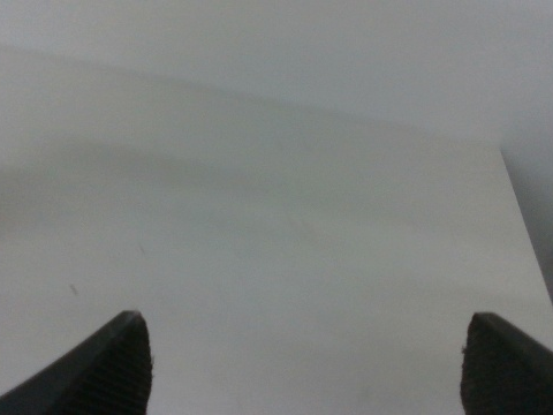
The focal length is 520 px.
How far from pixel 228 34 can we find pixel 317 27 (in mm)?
102

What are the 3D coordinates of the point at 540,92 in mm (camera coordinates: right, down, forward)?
(305, -132, 600)

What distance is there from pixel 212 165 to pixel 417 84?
27.8 centimetres

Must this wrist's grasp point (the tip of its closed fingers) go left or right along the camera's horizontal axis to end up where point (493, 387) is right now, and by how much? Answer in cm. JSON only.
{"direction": "right", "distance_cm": 3.5}

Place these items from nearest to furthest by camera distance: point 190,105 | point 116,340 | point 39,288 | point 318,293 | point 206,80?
point 116,340
point 39,288
point 318,293
point 190,105
point 206,80

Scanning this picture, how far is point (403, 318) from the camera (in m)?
0.386

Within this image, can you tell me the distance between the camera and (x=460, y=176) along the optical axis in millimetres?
547

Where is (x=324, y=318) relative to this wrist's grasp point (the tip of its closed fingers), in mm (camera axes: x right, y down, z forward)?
(26, 48, 255)

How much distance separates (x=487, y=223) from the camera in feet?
1.625

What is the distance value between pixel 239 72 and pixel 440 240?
313 mm

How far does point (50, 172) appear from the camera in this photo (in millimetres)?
440

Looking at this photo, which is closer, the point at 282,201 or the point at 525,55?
the point at 282,201

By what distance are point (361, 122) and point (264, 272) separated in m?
0.266

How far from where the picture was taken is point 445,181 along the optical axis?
535mm

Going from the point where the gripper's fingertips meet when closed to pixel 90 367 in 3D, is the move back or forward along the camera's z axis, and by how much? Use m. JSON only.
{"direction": "back", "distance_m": 0.030}

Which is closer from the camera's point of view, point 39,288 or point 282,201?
point 39,288

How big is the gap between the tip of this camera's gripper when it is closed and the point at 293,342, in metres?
0.243

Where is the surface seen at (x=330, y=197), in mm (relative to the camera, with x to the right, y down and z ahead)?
(50, -9, 480)

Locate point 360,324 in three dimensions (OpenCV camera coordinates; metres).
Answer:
(0.060, 0.084, 0.375)

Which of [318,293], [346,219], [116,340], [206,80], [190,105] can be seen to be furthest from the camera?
[206,80]

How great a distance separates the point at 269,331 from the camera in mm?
357

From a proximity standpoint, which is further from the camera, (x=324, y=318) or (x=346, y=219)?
(x=346, y=219)

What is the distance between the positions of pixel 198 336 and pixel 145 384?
237mm

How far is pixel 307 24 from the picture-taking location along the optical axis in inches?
23.08

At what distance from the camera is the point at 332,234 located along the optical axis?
442 mm

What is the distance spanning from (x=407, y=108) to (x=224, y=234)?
1.053 feet

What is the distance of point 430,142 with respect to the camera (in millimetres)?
587
